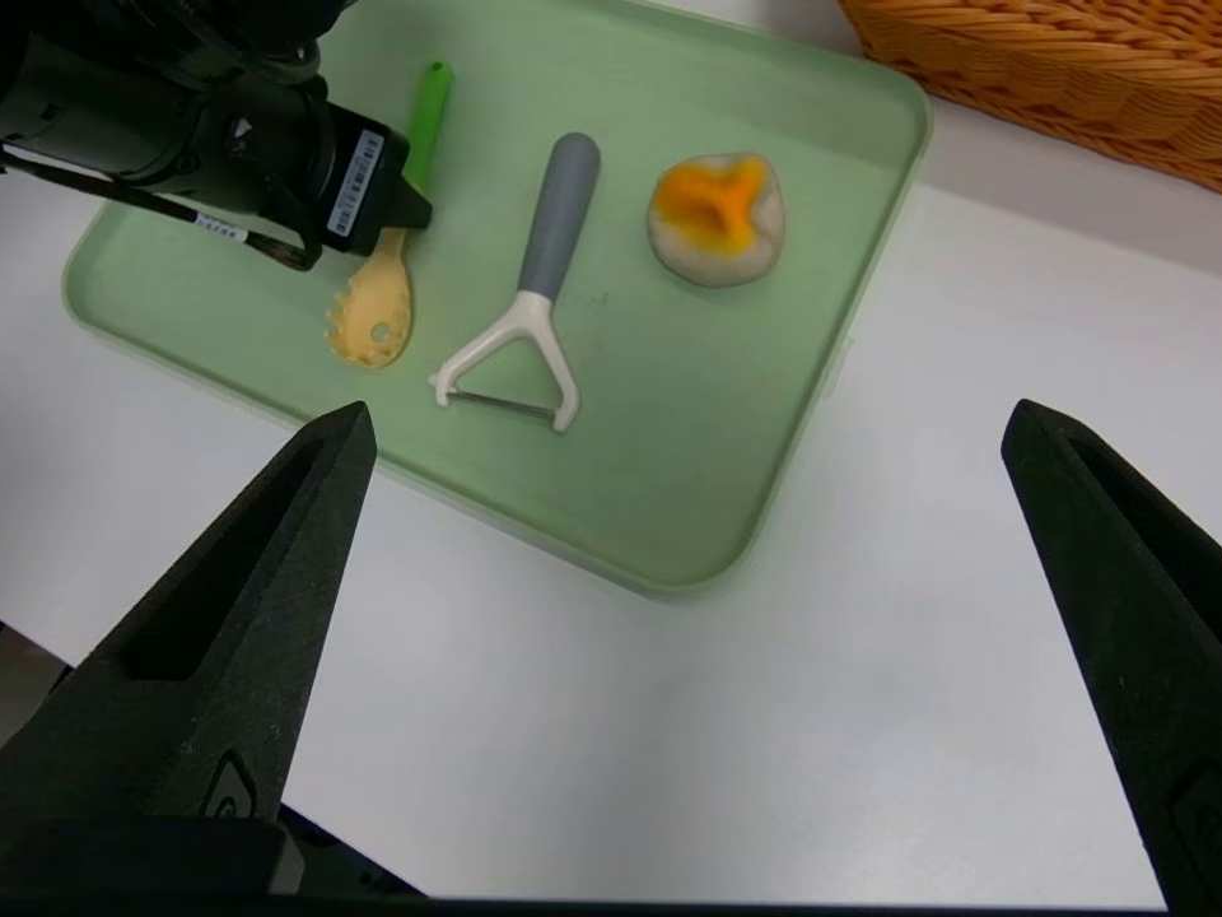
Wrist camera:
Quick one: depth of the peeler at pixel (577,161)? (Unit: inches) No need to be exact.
15 inches
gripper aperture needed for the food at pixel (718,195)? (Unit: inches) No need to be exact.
2 inches
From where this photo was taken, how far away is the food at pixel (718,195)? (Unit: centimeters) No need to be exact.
34 centimeters
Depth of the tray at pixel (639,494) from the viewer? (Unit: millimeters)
355 millimeters
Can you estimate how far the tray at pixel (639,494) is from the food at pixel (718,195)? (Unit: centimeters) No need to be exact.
13 centimeters
